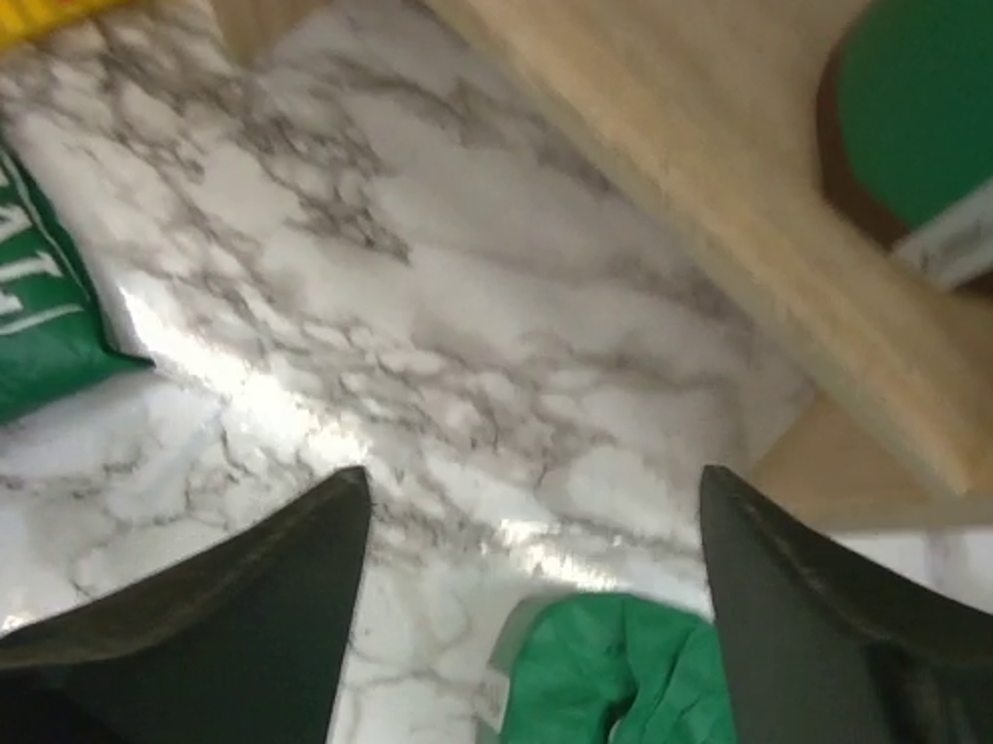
If a divider were set up midway between the dark green package at pixel column 11, row 335 and the green roll at pixel column 604, row 706, which compartment would the dark green package at pixel column 11, row 335 end up in, from the camera's view: right or left?
1. right 2. left
=> 2
If the arm swaps the places of the green roll at pixel column 604, row 706 and the dark green package at pixel column 11, row 335, which way does the dark green package at pixel column 11, row 335 travel in the image, left or right?
1. left 2. right
=> 2
